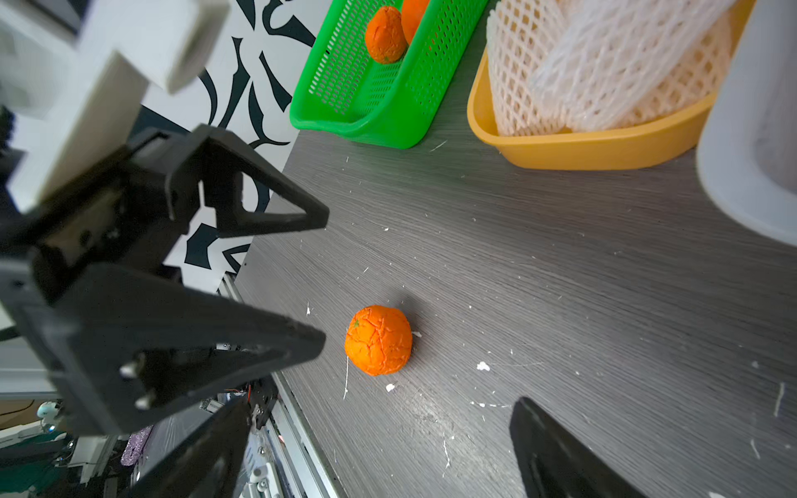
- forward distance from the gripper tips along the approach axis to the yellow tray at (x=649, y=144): 12.0 cm
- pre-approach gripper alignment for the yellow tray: Right: 16.3 cm, up: 6.6 cm
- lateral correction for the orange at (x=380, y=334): Left: 0.5 cm
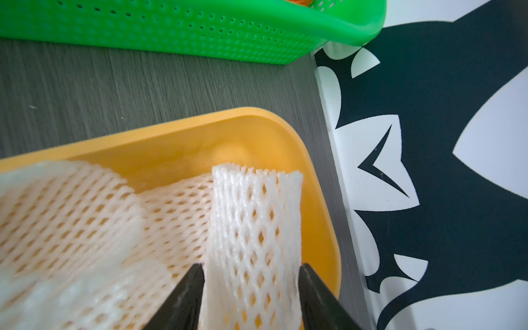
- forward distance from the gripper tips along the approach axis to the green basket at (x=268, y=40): 12.6 cm
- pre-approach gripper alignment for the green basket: Right: 1.1 cm, up: 10.7 cm
